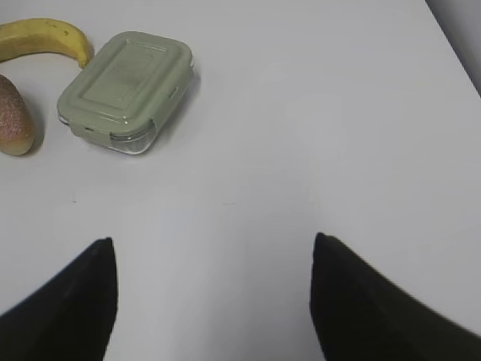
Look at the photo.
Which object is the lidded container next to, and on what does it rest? Next to the banana, on a white surface.
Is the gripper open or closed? The gripper is open.
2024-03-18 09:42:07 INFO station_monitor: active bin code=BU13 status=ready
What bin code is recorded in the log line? The recorded bin code is BU13.
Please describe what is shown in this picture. The picture shows a white surface with a banana, a grey-green lidded container and a partly visible brownish rounded object towards the upper left, with two dark, blurred gripper fingers at the bottom edge.
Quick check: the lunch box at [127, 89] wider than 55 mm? yes
